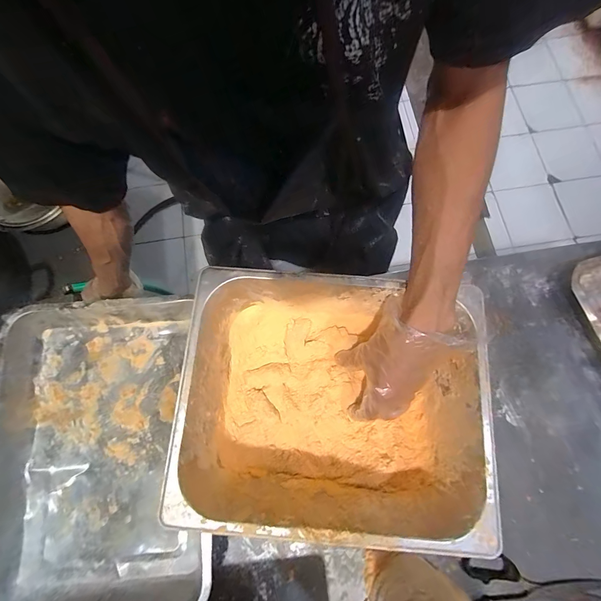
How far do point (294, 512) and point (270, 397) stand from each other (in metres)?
0.15

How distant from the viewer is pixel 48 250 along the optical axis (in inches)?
28.09

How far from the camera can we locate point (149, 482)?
0.42 metres

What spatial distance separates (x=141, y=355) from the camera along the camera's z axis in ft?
1.53

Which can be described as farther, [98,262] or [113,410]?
[98,262]

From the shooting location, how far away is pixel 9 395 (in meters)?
0.41

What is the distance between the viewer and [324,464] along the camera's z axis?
0.42 metres

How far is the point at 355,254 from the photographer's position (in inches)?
17.84

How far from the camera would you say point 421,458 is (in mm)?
406

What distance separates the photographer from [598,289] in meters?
0.49

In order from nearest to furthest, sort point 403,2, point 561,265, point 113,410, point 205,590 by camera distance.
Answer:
point 403,2 < point 205,590 < point 113,410 < point 561,265

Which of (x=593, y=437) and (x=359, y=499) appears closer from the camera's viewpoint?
(x=359, y=499)

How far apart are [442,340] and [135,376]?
0.42 m

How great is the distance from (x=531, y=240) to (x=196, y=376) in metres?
1.72

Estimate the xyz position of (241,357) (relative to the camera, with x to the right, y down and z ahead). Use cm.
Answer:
(-8.7, 8.5, 45.8)

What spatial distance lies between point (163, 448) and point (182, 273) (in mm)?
1040

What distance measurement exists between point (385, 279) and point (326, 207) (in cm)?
12.4

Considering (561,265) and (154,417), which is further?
(561,265)

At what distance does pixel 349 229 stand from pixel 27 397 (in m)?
0.50

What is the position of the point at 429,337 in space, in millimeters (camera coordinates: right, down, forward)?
(132, 38, 314)

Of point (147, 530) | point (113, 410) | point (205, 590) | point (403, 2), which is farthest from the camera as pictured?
point (113, 410)

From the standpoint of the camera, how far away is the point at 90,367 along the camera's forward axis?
45.8 centimetres

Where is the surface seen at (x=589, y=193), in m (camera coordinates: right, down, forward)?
(1.320, -0.491, 1.408)
